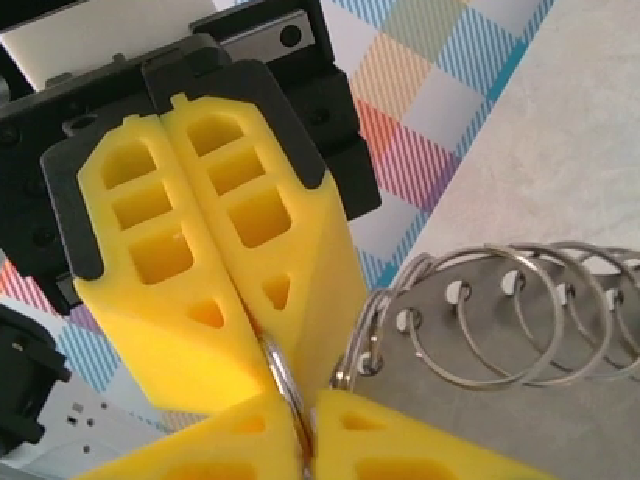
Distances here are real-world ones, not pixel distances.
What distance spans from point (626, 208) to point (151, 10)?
1.463 ft

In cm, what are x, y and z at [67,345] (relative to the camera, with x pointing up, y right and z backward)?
(-13.7, -33.1, -80.0)

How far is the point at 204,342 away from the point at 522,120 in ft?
2.136

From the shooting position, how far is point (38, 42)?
0.142 m

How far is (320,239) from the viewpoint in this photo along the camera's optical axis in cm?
10.8

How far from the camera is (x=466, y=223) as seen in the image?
69.4cm

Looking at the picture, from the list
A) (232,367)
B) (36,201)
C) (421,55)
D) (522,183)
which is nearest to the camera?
(232,367)

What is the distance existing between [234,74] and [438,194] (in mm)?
735

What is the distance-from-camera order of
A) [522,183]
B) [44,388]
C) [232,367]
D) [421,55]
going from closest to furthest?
[232,367], [44,388], [522,183], [421,55]

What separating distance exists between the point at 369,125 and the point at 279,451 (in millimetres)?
750

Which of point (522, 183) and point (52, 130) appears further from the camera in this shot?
point (522, 183)

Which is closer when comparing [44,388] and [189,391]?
[189,391]

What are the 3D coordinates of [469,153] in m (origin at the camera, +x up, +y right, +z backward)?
(0.107, 0.185, -0.758)

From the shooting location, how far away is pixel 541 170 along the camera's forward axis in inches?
24.10

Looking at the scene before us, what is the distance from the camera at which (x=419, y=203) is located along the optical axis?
84.4cm

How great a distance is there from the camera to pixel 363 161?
177 mm

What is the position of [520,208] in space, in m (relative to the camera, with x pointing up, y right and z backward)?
(0.032, 0.200, -0.616)

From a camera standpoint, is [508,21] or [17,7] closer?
[17,7]

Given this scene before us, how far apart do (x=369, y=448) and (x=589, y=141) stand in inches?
22.06

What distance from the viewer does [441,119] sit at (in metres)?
0.816

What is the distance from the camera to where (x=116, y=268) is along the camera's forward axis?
10.8cm

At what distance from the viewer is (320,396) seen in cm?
8.7

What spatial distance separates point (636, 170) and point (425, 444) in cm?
49.6
